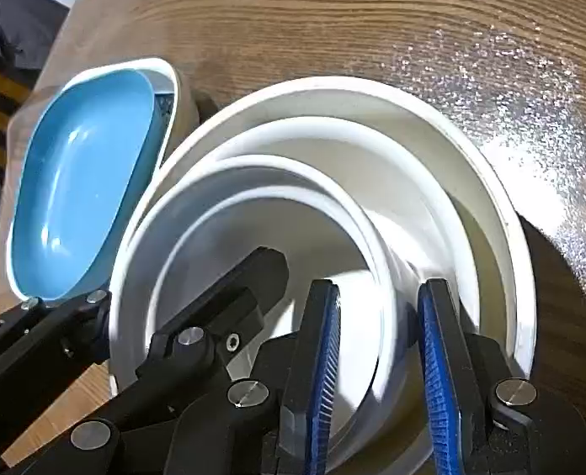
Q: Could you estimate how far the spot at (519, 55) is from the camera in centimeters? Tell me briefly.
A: 17.6 cm or so.
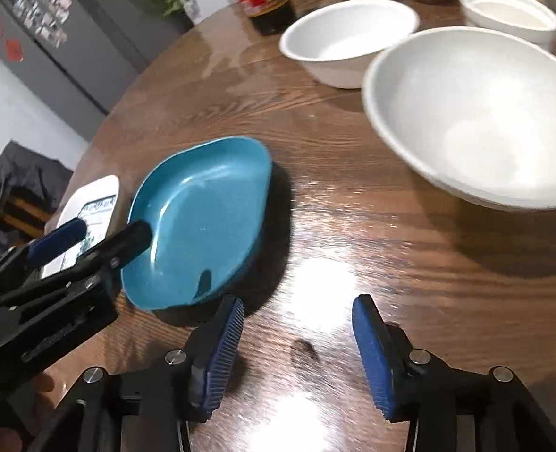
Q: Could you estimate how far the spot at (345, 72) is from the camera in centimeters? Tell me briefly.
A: 18.9 cm or so.
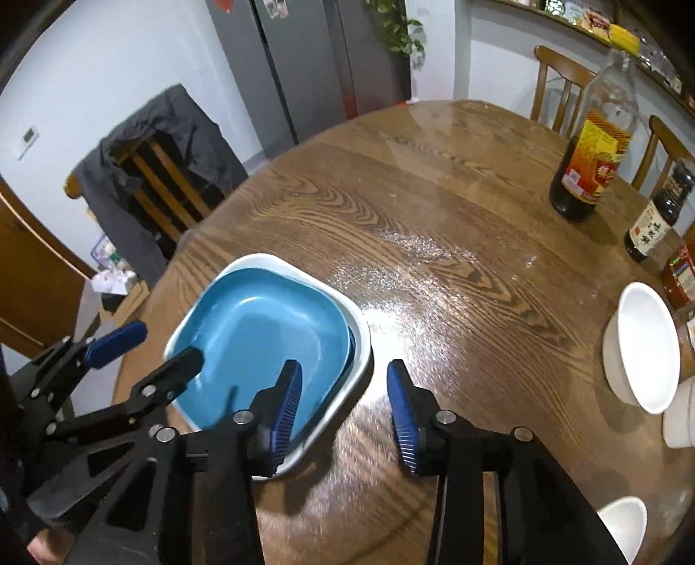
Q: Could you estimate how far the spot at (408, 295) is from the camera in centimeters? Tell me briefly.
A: 21.3 cm or so.
